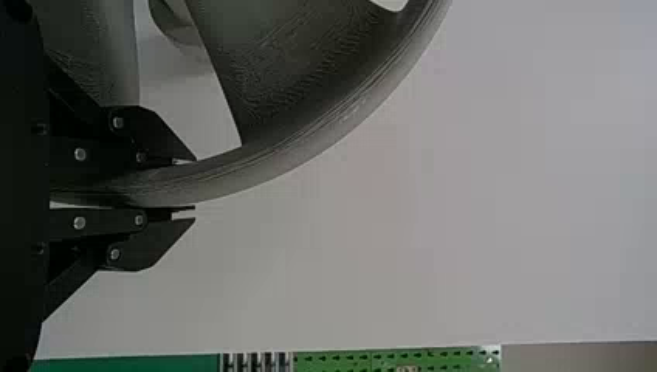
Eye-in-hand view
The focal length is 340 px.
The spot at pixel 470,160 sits 33.3 cm from the camera.
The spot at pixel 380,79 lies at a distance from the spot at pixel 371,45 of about 1.9 cm.
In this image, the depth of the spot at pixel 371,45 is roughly 12.8 cm.
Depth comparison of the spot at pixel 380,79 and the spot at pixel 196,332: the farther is the spot at pixel 196,332.
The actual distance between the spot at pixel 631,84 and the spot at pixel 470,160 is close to 19.6 cm.
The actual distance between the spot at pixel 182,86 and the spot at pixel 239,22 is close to 20.6 cm.
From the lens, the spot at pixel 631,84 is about 34.8 cm away.
